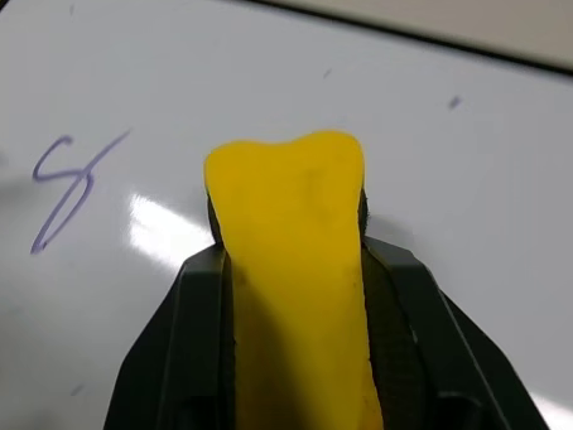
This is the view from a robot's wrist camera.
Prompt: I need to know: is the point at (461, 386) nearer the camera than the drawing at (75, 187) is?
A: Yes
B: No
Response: A: Yes

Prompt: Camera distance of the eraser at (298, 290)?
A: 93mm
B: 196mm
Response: A: 93mm

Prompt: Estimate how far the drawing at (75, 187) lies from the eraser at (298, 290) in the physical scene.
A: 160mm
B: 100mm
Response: B: 100mm

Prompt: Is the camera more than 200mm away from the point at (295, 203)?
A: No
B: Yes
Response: A: No

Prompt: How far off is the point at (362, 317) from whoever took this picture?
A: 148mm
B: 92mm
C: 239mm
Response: B: 92mm

